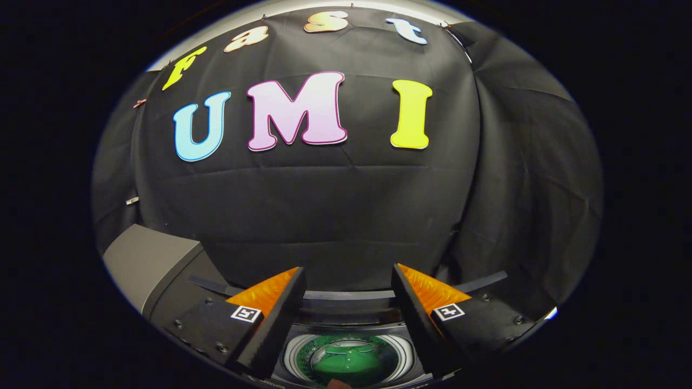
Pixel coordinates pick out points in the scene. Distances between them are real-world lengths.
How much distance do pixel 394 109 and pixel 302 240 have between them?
64.1cm

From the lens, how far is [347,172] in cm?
57.9

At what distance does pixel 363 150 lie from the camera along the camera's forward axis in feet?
1.833

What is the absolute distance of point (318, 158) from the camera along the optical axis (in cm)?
55.7

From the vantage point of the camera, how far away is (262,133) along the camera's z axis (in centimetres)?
51.0

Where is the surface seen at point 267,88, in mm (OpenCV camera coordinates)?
(-288, -463, 449)

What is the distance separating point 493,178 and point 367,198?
0.510 m

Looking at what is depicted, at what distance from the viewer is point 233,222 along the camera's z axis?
60.3cm

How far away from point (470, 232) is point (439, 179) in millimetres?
313

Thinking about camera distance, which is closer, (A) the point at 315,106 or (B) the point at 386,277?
(A) the point at 315,106

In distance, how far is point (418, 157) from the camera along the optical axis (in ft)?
1.896

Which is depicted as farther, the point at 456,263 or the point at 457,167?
the point at 456,263

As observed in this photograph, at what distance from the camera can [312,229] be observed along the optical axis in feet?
2.084

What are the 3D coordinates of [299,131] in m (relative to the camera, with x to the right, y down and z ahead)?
(-0.162, -0.267, 0.521)

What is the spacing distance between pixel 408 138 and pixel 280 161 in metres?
0.447

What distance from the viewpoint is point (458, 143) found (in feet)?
1.850

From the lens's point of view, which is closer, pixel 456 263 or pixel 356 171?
pixel 356 171

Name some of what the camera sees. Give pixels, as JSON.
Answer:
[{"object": "green garment", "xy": [348, 359]}, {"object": "washing machine", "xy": [346, 324]}, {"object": "grey box", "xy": [148, 262]}]
